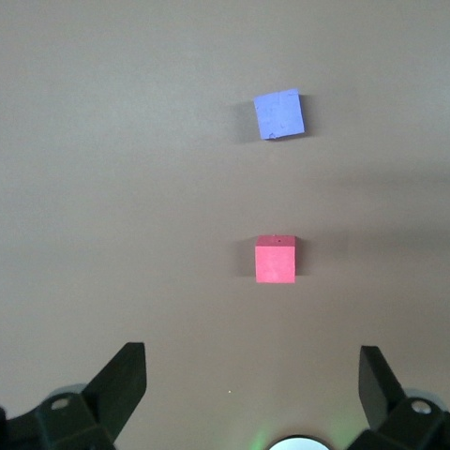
<question>How far is the red-pink cube at pixel (276, 250) in front of your fingers, counting only the direction they point (inches)? Roughly is fine.</question>
<answer>~15 inches.</answer>
<question>How far is the purple-blue cube at pixel (277, 108) in front of your fingers, counting only the direction they point (inches)? Roughly is fine.</question>
<answer>~14 inches.</answer>
<question>Work out how much the end effector should move sideways and vertically to point at the purple-blue cube at pixel (277, 108). I need it in inches. Roughly is fine.</question>
<answer>1 inch to the right, 8 inches up.</answer>
<question>aligned with the red-pink cube at pixel (276, 250) within 0.9 inches?</question>
<answer>Yes.</answer>
